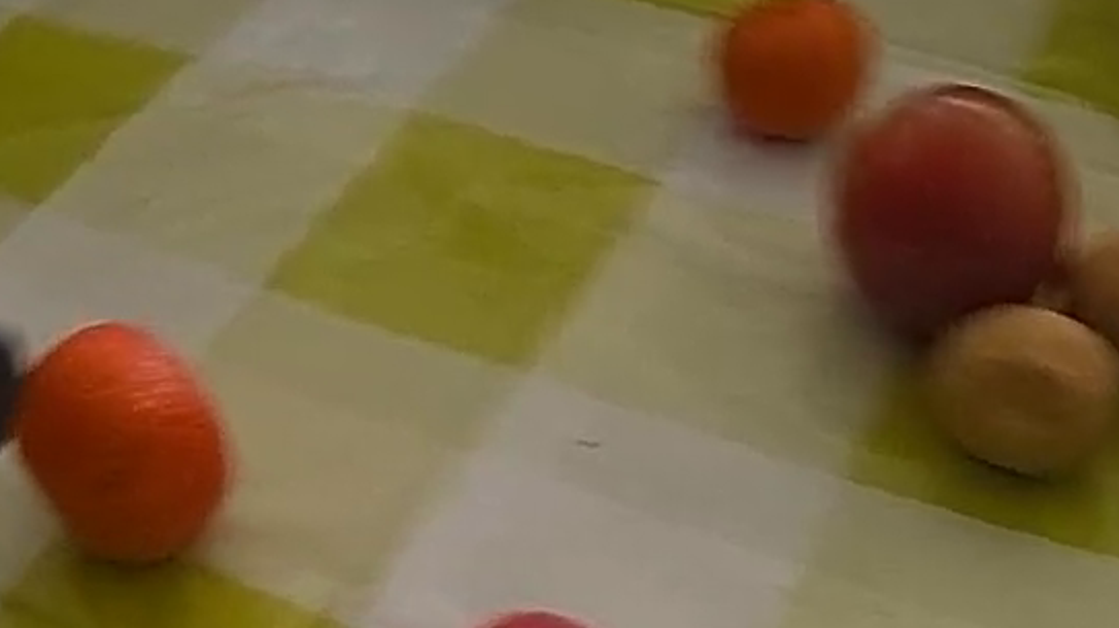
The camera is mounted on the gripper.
Query: If the orange at pixel column 124, row 439 should be pushed away from the red apple, do the fingers go on its right or left side in the camera image?
A. right B. left
Result: A
Query: Suppose the picture is drawn on a screen starting at its top row. Which shows up first, the red apple or the orange at pixel column 124, row 439?
A. the orange B. the red apple
Result: B
Query: Tap the red apple on its side farthest from the orange at pixel column 124, row 439. Does it scoot left or right as the camera sees it?
A. left B. right
Result: A
